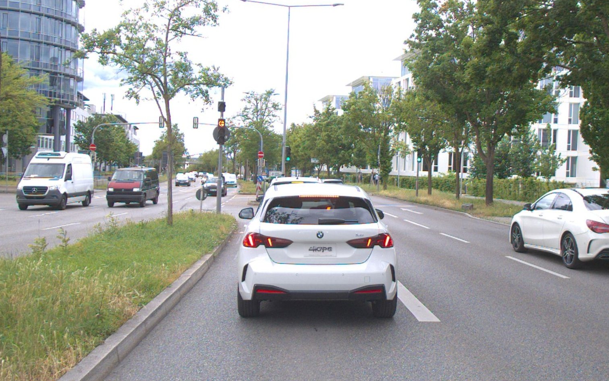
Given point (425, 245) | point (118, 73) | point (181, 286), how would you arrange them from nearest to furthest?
point (181, 286) < point (118, 73) < point (425, 245)

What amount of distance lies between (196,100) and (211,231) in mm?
3043

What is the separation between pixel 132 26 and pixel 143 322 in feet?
37.5

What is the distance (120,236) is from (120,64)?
145 inches

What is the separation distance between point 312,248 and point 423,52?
2629 centimetres

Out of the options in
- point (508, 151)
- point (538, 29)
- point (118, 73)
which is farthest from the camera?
point (508, 151)

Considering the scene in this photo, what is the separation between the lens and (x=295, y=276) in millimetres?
6765

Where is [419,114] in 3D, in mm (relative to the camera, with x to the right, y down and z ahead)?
(6812, -4288, 38488)

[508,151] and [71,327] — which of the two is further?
[508,151]

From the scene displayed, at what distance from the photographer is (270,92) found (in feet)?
260

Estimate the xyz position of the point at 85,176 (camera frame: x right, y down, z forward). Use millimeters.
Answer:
(-11067, -701, 33144)

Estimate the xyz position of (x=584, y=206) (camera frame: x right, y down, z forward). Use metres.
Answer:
(4.99, 0.28, 11.54)

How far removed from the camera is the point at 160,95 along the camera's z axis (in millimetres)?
16422

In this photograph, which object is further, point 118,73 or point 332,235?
point 118,73

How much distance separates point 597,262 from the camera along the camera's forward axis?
11.0m

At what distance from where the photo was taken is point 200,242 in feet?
42.6

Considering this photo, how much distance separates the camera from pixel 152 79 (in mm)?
15919

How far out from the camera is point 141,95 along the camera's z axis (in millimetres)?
17418

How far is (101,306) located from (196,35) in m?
11.8

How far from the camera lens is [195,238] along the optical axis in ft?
44.1

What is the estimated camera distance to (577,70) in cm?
1896

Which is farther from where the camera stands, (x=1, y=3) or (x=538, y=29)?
(x=538, y=29)

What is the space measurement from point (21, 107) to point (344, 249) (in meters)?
48.4
